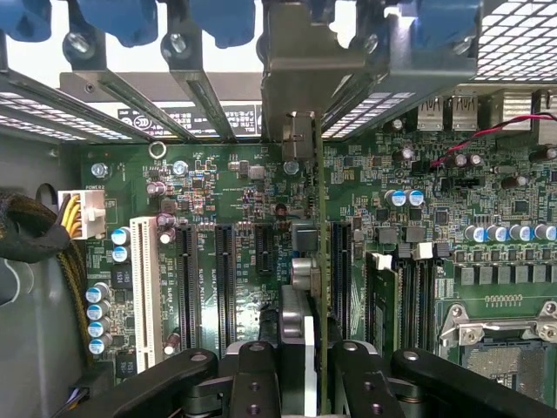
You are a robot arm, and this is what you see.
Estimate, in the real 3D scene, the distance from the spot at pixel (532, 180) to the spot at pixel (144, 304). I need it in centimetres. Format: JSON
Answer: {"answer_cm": 22.0}
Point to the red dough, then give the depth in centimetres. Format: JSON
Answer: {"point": null, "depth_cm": null}
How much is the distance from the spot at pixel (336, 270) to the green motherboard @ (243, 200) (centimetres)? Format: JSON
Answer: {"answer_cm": 6.1}
